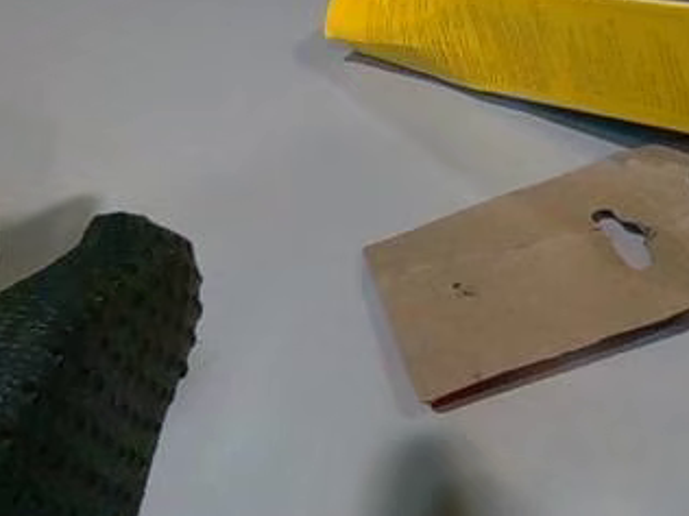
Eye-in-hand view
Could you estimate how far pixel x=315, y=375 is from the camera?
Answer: 0.167 m.
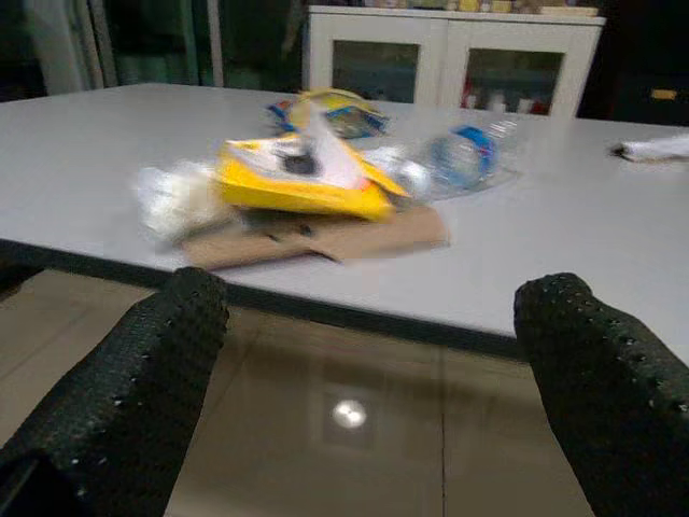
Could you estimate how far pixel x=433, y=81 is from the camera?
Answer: 1.167 m.
